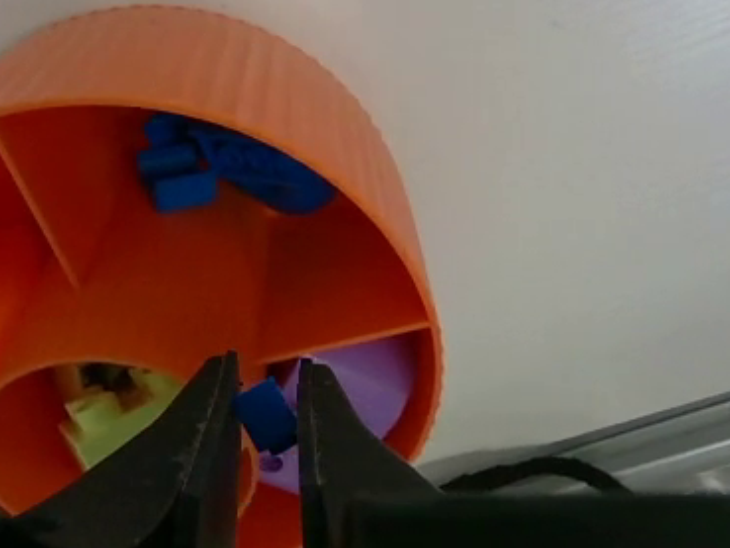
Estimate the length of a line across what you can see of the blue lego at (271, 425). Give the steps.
Physical size: about 1.2 cm
Edge pixels: (250, 388), (286, 450)
Size in the image = sqrt((286 - 250)^2 + (450 - 388)^2) = 72 px
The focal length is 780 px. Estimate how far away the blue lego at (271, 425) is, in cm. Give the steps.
Distance = focal length * physical size / size in the image = 780 * 1.2 / 72 = 13.0 cm
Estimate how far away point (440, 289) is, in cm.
27.9
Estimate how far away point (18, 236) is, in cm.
20.8
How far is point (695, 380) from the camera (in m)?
0.30
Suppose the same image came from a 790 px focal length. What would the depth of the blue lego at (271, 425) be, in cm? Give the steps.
Distance = focal length * physical size / size in the image = 790 * 1.2 / 72 = 13.2 cm
